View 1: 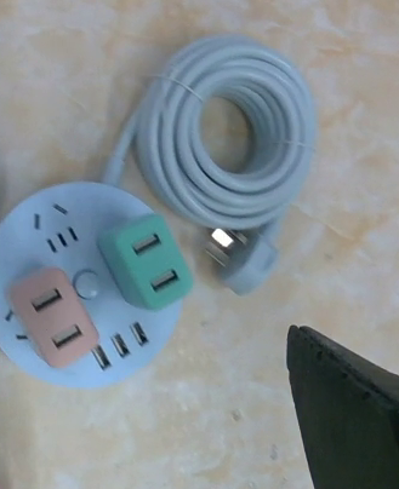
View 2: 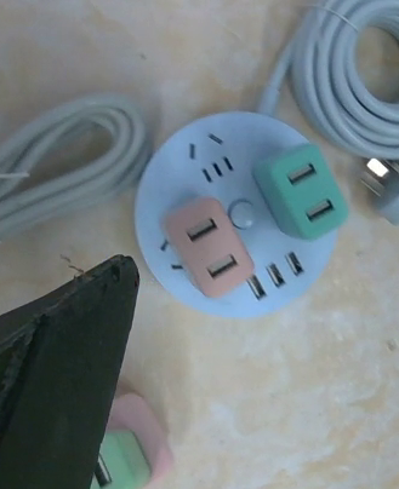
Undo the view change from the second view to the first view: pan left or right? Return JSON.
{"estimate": "left"}
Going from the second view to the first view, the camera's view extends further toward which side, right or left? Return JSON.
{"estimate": "right"}
